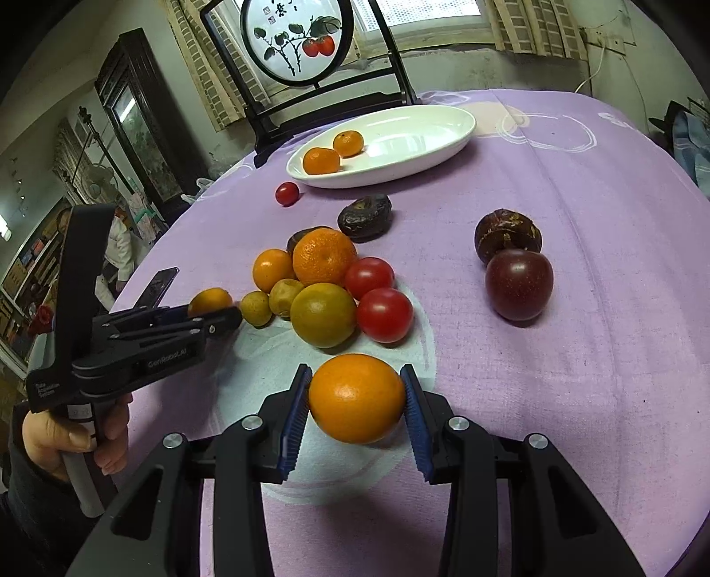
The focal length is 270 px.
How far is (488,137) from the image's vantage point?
27.4 centimetres

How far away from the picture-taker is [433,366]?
0.447ft

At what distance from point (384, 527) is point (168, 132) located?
5.856 ft

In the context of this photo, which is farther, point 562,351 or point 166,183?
point 166,183

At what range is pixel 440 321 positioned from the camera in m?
0.152

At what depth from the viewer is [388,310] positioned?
13.8 cm

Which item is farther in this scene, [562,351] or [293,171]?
[293,171]

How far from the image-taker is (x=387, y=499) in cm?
10.0

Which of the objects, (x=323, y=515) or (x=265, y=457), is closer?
(x=265, y=457)

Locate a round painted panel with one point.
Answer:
[294,40]

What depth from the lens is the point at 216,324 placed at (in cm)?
18.0

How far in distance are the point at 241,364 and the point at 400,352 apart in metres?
0.114

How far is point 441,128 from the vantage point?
316mm

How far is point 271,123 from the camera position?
0.537m

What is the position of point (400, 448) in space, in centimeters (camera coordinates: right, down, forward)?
(2.1, 6.9, 11.5)

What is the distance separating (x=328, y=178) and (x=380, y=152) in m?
0.120

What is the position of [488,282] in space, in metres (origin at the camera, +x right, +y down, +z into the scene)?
(0.069, -0.011, 0.132)

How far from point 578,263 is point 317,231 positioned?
7.15 inches
